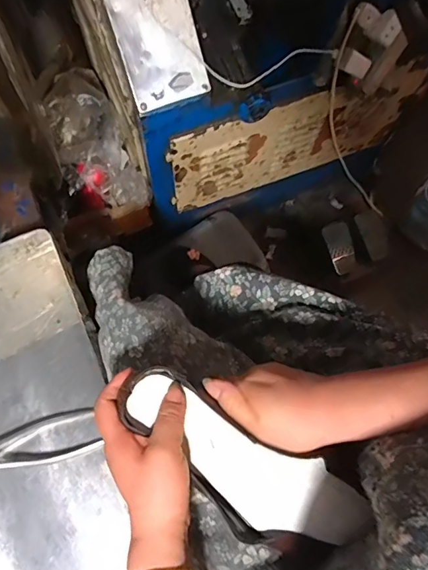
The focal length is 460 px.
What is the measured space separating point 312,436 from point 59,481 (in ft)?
0.933

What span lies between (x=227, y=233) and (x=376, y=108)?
1.468 ft

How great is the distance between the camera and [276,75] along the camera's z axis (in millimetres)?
840

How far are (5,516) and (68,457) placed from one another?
0.281ft

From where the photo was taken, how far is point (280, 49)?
0.852 m

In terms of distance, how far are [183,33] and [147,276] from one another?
55.4cm

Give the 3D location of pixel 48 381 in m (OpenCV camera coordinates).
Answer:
(-0.186, 0.109, 0.509)

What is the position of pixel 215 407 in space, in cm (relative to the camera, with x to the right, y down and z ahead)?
(0.1, 10.6, 39.4)

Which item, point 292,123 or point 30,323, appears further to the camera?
point 292,123

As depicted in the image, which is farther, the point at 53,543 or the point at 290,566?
the point at 53,543

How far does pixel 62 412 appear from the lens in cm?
49.8

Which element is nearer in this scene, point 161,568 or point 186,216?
point 161,568

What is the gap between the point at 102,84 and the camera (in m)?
1.071

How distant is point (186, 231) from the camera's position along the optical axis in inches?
47.73

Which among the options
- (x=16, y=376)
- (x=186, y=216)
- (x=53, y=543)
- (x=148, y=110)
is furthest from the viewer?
(x=186, y=216)

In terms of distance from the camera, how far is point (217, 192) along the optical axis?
3.624 ft

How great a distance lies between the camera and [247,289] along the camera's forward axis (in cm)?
60.2

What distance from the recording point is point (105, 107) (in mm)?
923

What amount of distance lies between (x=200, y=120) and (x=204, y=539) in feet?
2.226

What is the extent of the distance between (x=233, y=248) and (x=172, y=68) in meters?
0.535

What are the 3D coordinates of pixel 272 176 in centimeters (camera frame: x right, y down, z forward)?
(14.6, -26.8, 114.8)

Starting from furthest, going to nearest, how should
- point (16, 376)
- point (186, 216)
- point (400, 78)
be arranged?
point (186, 216)
point (400, 78)
point (16, 376)

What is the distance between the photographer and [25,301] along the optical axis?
0.533 m
